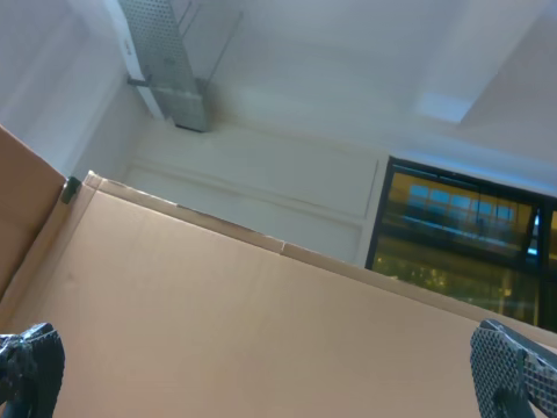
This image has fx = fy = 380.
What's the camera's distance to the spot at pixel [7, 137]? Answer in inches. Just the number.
27.3
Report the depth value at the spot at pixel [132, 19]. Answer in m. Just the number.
2.310
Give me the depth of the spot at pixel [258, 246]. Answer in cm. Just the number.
90.3
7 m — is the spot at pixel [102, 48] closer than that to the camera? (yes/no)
yes
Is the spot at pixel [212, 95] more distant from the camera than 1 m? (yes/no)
yes
